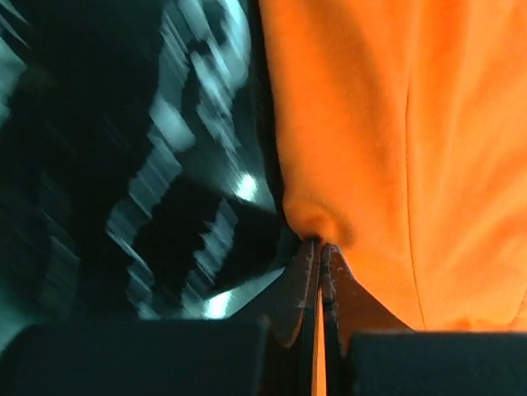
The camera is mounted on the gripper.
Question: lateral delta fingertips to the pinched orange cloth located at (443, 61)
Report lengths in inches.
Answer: Right 1.7 inches.

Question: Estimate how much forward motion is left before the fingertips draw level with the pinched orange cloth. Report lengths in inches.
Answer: 2.3 inches.

